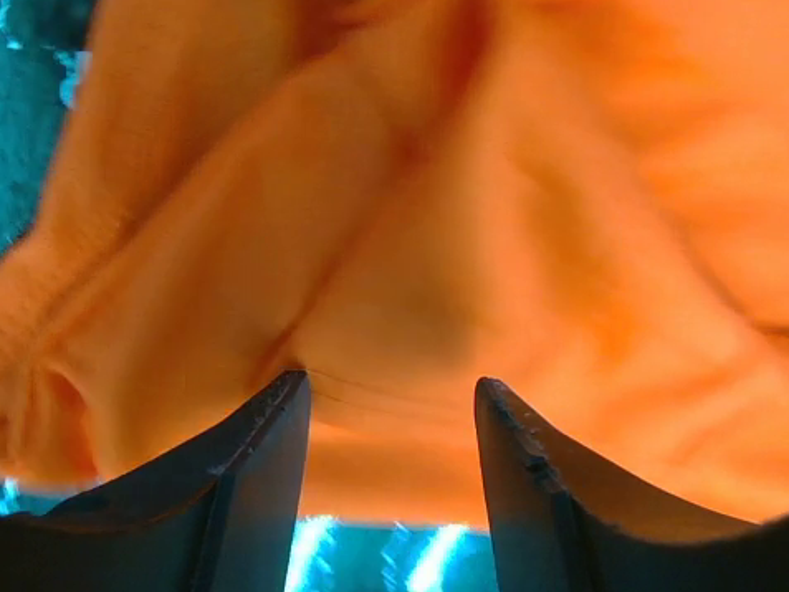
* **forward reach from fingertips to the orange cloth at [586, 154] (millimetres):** 41
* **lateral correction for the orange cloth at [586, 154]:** right
